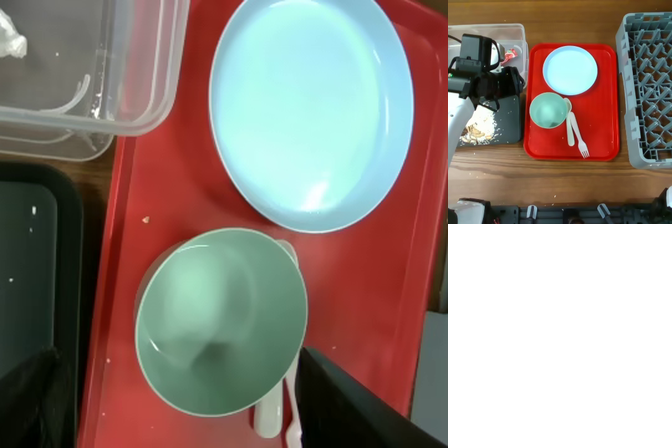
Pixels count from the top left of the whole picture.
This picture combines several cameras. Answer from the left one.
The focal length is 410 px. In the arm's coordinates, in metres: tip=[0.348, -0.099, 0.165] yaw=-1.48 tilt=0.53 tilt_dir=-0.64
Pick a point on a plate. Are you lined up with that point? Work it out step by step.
Plate: pixel (313, 113)
Spot straight below the gripper: (87, 268)
Gap right in the picture ≈ 0.175 m
Gap up in the picture ≈ 0.107 m
Picture right, in the arm's axes = (cos(yaw), sin(yaw)) = (cos(-1.48), sin(-1.48)) = (0.091, -0.996)
Picture up, in the arm's axes = (-sin(yaw), cos(yaw)) = (0.996, 0.091)
Move = gap right × picture right + gap up × picture up = 0.175 × (0.091, -0.996) + 0.107 × (0.996, 0.091) = (0.122, -0.165) m
Goal = tip + move = (0.348, -0.099) + (0.122, -0.165) = (0.470, -0.264) m
Distance to move = √(0.122² + (-0.165)²) = 0.205 m
Lined up (within 0.02 m)? 0.205 ≥ 0.02, so no
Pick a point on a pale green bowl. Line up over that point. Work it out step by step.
Pale green bowl: pixel (219, 316)
Spot straight below the gripper: (87, 268)
Gap right in the picture ≈ 0.100 m
Gap up in the picture ≈ -0.046 m
Picture right, in the arm's axes = (cos(yaw), sin(yaw)) = (cos(-1.48), sin(-1.48)) = (0.091, -0.996)
Picture up, in the arm's axes = (-sin(yaw), cos(yaw)) = (0.996, 0.091)
Move = gap right × picture right + gap up × picture up = 0.100 × (0.091, -0.996) + (-0.046) × (0.996, 0.091) = (-0.037, -0.104) m
Goal = tip + move = (0.348, -0.099) + (-0.037, -0.104) = (0.311, -0.203) m
Distance to move = √((-0.037)² + (-0.104)²) = 0.110 m
Lined up before the move (within 0.02 m)? 0.110 ≥ 0.02, so no
